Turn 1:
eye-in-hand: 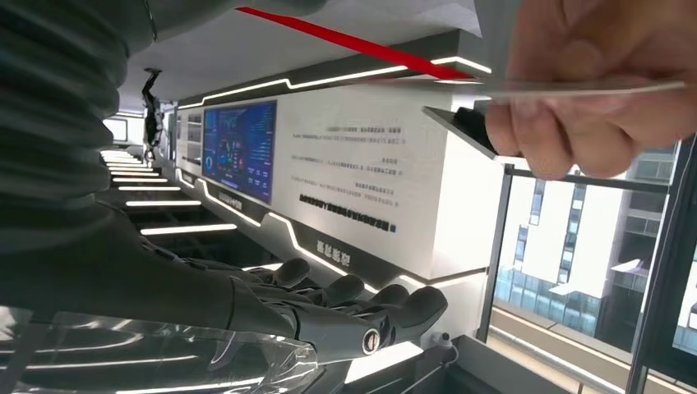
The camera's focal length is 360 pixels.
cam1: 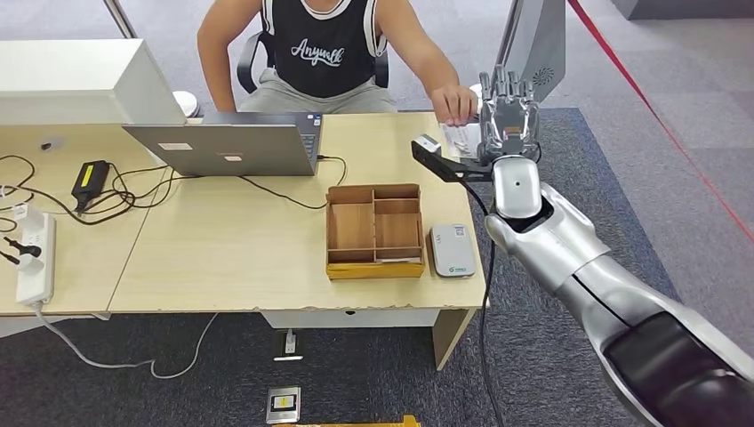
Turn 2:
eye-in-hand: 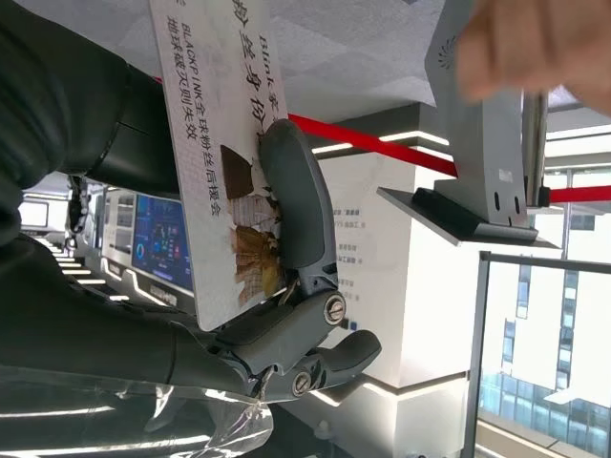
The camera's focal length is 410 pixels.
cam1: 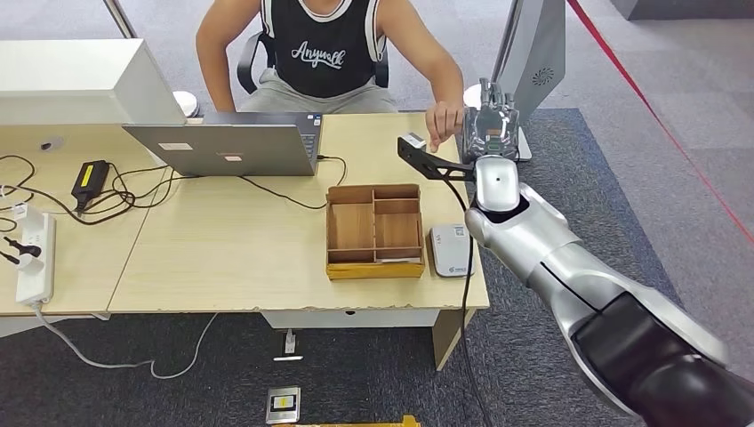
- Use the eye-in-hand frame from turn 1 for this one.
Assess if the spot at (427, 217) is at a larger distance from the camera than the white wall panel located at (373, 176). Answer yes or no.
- no
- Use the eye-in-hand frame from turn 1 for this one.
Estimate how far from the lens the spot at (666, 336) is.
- It's roughly 9.0 feet from the lens.
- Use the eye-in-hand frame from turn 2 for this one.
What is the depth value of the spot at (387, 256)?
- Somewhere near 10.6 feet.
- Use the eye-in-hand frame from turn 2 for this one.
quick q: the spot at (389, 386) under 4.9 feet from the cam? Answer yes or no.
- no
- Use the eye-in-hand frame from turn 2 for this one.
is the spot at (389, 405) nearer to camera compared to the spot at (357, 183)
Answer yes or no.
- yes
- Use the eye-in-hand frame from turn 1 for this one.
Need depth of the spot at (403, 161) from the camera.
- Maybe 11.1 feet.
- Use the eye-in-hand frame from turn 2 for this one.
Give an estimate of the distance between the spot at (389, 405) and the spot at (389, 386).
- Just about 0.5 feet.
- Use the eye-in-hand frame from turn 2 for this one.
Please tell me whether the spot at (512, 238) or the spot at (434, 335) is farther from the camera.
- Probably the spot at (434, 335).
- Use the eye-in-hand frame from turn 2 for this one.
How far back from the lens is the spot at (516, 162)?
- Depth: 3.8 feet.
